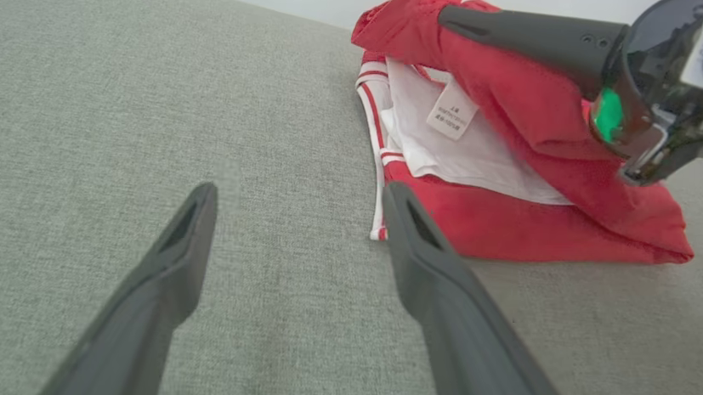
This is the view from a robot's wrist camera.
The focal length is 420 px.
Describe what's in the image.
Two dark gripper fingers are in the foreground over a grey fabric surface, with a crumpled red and white garment beyond them and another dark gripper or tool reaching in at the upper right.

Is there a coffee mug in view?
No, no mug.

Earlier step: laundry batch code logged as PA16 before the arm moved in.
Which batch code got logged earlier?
PA16

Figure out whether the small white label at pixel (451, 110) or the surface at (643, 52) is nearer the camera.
the surface at (643, 52)

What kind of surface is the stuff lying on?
It's a plain grey, woven-looking fabric surface.

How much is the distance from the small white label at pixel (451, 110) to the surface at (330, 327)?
5.3 in

